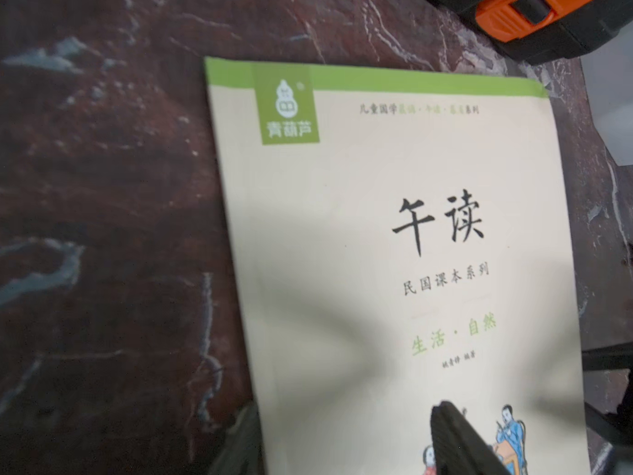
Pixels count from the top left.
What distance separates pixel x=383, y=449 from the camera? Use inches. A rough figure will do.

Around 4 in.

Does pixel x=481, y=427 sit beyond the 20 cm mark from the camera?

No.

